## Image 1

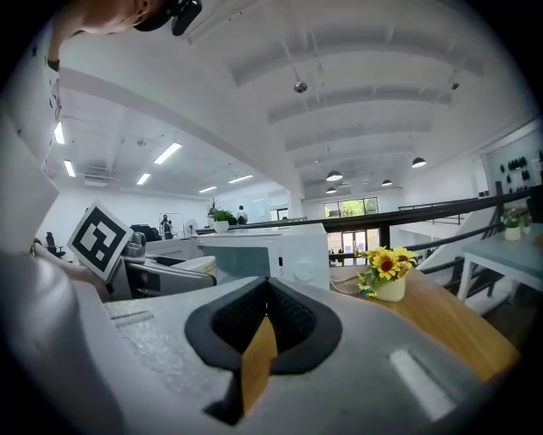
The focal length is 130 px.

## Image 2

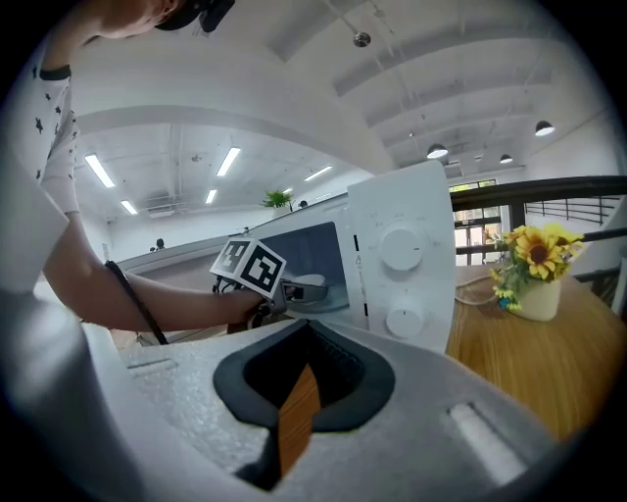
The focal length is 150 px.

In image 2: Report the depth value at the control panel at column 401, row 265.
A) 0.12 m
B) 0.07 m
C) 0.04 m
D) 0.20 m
A
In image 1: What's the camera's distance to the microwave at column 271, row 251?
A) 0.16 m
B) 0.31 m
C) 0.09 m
B
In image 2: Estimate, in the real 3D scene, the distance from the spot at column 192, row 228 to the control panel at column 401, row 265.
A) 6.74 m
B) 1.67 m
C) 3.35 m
A
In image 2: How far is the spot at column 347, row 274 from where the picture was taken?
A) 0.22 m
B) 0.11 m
A
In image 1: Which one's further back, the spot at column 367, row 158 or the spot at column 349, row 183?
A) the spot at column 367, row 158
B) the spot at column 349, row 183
B
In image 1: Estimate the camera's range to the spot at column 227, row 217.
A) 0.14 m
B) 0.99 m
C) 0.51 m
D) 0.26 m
C
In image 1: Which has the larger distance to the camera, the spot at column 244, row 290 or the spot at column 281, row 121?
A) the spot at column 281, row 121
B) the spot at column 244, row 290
A
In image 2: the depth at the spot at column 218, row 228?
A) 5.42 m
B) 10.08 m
A
